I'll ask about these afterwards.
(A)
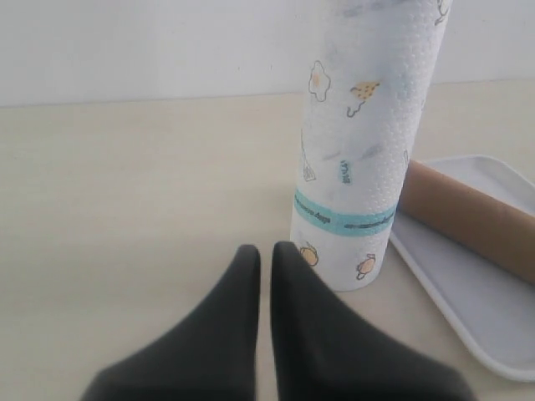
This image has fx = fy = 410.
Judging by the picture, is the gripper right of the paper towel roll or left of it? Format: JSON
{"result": "left"}
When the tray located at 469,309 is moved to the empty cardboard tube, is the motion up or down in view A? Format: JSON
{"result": "up"}
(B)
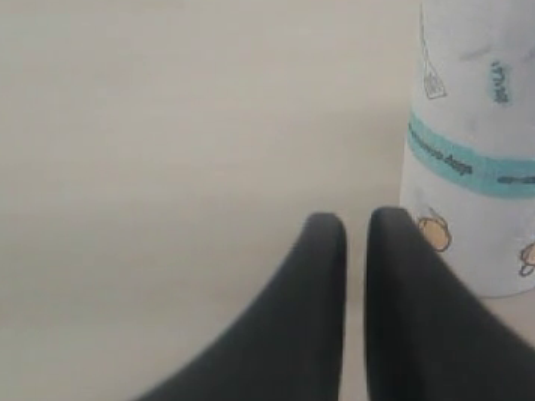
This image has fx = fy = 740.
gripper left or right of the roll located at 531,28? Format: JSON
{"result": "left"}
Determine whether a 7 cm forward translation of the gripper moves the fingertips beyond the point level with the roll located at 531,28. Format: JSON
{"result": false}
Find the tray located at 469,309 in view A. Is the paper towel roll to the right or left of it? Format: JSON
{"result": "left"}
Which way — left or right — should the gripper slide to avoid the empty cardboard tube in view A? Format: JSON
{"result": "left"}
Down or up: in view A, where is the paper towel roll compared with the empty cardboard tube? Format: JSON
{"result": "up"}
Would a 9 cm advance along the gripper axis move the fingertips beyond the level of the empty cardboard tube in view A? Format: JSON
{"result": false}
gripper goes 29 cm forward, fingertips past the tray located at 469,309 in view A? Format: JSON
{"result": true}
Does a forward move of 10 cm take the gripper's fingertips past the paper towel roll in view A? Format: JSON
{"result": false}
